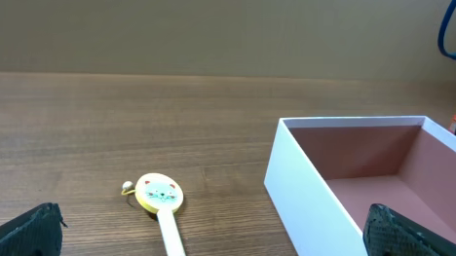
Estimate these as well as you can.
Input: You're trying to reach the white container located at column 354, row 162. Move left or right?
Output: Easy: right.
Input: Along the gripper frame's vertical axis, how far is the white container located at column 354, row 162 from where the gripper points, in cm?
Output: It's 15.3 cm down in the gripper's frame.
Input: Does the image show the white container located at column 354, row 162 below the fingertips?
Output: No.
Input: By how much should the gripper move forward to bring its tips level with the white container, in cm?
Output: Around 24.2 cm to go.
